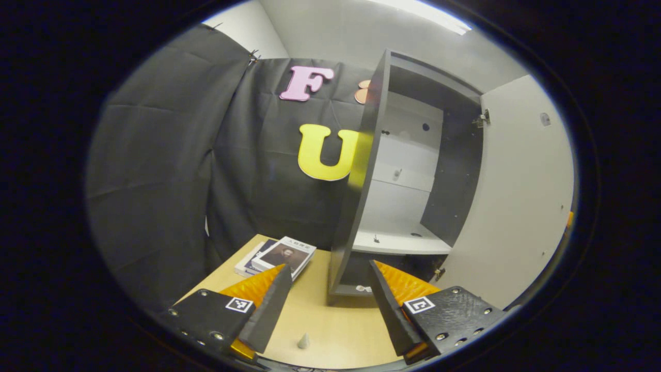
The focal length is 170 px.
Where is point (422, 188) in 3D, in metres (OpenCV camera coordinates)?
(0.405, 0.005, 0.640)

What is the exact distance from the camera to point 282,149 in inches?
32.40

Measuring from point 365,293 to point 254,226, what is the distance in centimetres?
73.3

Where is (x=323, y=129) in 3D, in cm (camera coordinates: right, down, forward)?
(-3.4, -34.6, 81.8)

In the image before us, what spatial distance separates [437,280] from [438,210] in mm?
318

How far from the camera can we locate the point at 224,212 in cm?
81.9

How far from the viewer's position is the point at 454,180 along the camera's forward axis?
49.2 cm

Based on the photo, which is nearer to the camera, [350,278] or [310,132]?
[350,278]

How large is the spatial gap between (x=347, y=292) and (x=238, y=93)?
125.0 centimetres

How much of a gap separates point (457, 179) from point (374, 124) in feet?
1.323

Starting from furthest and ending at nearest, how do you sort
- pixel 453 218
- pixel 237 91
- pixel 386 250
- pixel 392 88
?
pixel 237 91 → pixel 392 88 → pixel 453 218 → pixel 386 250

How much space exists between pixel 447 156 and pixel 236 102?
3.803 ft

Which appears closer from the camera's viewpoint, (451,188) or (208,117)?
(451,188)

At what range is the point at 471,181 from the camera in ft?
1.289

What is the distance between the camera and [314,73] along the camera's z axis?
0.813 metres

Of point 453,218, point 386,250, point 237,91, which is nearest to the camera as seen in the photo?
point 386,250

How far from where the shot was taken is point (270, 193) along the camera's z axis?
84.8 cm

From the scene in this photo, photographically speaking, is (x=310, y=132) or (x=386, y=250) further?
(x=310, y=132)

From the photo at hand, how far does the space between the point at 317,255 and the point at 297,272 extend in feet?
1.044

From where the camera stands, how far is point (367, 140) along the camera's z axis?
1.286 ft

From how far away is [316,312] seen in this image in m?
0.419

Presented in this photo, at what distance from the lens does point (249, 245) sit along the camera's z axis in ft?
2.504

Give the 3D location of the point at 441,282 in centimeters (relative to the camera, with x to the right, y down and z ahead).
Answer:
(36.6, 35.5, 36.1)
